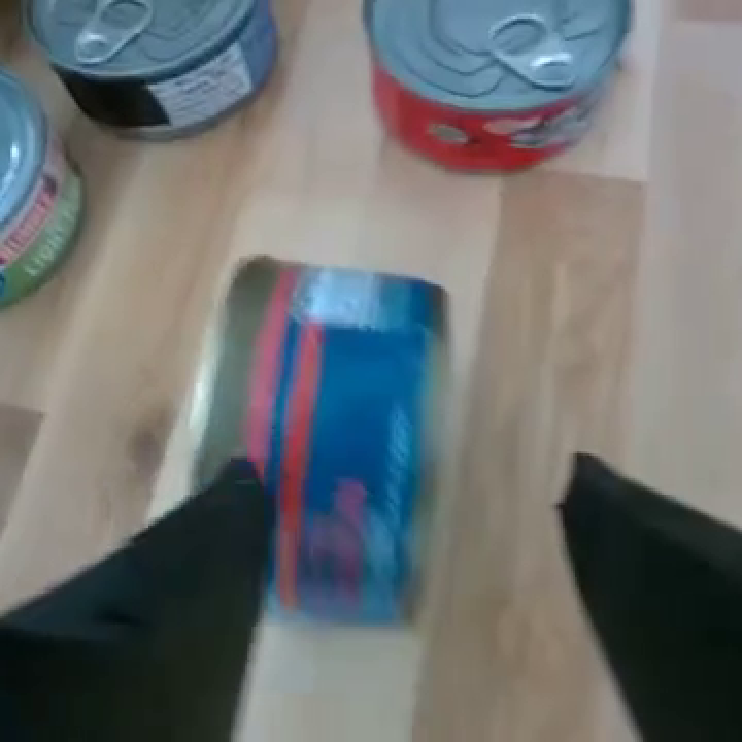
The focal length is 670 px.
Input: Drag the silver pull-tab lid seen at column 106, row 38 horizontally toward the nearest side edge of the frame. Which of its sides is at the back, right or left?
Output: Right.
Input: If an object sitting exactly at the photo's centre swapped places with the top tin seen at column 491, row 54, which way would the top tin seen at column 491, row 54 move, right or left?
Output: Left.
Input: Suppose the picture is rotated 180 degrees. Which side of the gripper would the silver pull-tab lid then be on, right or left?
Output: Right.
